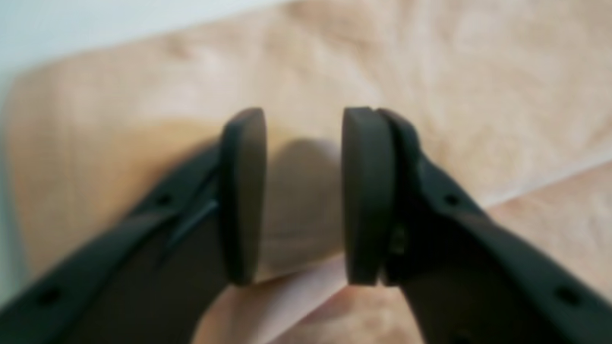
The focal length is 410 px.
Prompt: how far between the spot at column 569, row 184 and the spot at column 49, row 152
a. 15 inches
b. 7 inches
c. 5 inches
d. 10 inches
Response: b.

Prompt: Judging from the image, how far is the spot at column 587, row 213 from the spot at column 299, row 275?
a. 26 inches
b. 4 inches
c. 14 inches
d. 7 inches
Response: b.

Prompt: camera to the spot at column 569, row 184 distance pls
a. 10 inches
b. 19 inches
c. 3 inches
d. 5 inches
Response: d.

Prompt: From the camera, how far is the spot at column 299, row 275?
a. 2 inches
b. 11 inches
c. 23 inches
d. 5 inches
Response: d.

